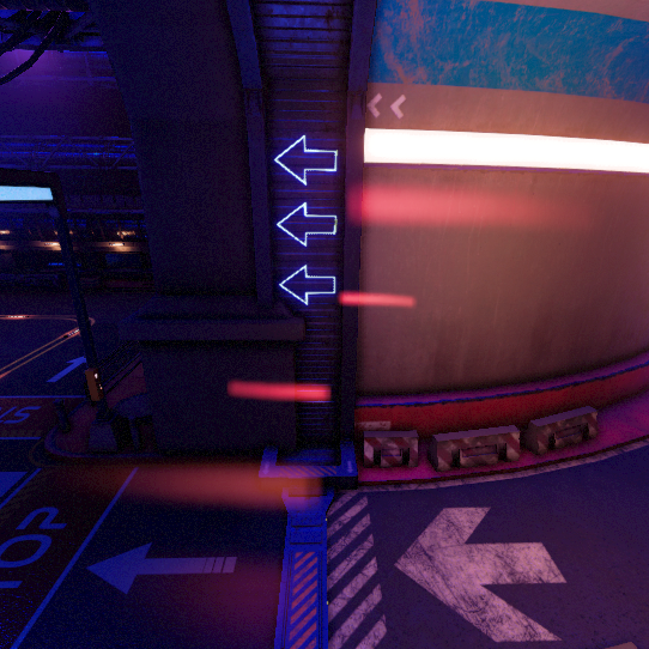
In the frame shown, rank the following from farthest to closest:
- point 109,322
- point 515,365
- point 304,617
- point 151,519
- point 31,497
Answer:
point 109,322
point 515,365
point 31,497
point 151,519
point 304,617

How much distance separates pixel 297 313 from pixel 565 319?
28.2 ft

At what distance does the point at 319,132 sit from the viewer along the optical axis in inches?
340

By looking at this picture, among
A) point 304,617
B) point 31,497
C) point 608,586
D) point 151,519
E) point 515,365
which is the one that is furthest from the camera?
point 515,365

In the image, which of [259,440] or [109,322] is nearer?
[259,440]

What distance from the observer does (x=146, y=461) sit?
10.7 metres

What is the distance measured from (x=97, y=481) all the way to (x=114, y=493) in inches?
30.5

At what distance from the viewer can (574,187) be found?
1045 centimetres

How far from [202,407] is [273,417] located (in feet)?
6.25

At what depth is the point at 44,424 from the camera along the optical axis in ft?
41.1

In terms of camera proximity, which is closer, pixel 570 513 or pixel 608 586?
pixel 608 586

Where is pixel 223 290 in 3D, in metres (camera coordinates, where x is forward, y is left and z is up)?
(9.78, 2.54, 0.84)

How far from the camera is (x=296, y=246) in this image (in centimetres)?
939

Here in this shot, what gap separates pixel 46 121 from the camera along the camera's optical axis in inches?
1556

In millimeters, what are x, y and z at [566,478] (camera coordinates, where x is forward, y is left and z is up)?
(9969, -6533, -4156)

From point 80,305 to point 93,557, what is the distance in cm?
580

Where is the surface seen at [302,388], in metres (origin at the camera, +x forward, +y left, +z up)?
(10.58, 0.60, -1.80)

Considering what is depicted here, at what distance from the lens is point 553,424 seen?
423 inches

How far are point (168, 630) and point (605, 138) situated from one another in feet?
47.8

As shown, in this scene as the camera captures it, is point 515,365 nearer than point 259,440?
No

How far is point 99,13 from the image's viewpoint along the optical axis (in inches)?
287

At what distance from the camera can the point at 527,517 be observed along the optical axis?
871 centimetres

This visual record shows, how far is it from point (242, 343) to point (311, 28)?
6681 mm
